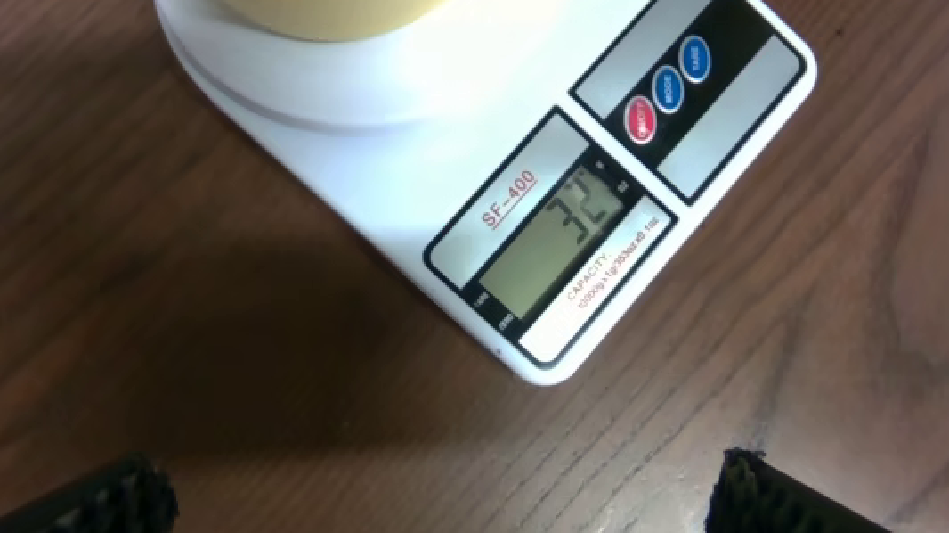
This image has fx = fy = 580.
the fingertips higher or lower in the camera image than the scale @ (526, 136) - lower
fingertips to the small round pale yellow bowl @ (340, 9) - left by 2.5 centimetres, then up by 7.1 centimetres, then forward by 8.8 centimetres
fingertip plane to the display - 10.6 centimetres
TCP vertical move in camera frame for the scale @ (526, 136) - up
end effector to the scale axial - 11.9 centimetres
